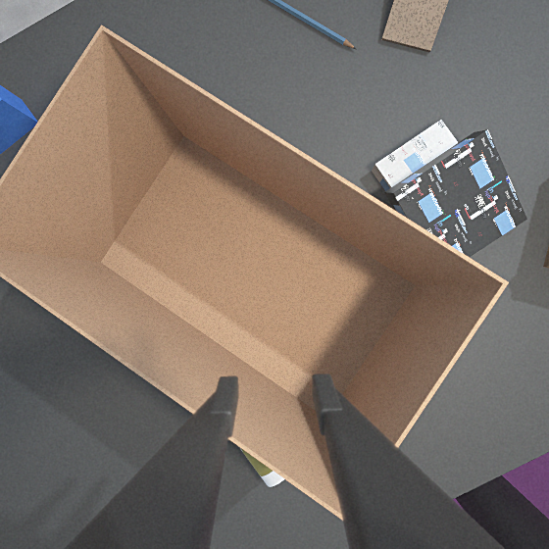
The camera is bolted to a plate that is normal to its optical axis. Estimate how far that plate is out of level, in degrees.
4
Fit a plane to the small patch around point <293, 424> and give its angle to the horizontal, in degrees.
90
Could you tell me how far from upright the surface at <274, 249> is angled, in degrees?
90
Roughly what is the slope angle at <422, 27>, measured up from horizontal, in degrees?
17
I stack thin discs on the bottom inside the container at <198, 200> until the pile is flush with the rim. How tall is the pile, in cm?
20.8
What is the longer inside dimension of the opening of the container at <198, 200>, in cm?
35.3
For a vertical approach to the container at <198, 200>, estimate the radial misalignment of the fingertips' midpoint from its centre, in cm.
7.4
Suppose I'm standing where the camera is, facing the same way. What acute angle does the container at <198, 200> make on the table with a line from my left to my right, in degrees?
34
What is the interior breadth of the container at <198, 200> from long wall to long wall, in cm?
19.9
